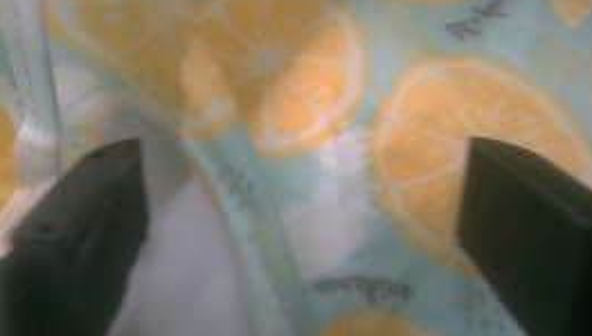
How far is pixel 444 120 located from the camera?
12.1cm

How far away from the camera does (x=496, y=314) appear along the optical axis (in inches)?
3.95

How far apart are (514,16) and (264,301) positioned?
97mm

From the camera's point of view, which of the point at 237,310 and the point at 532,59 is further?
the point at 532,59

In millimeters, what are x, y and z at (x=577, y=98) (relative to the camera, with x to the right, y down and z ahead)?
(70, -18, 126)

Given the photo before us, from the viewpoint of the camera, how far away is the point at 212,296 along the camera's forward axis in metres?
0.10

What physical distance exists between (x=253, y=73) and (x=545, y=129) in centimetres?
7.2

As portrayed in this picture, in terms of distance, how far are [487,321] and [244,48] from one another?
0.08m

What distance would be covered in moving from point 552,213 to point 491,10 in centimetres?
7.7

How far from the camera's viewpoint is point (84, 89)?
9.7cm

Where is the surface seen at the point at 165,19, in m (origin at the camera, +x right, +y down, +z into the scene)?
(-0.029, -0.033, 0.105)

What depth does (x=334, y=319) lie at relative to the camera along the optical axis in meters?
0.11

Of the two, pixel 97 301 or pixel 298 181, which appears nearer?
pixel 97 301

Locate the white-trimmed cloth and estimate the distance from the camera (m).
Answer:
(275, 62), 0.121 m

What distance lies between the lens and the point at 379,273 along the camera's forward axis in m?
0.11

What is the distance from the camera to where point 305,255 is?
109 mm

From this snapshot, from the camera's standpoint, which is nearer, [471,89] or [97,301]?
[97,301]

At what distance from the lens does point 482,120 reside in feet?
0.40
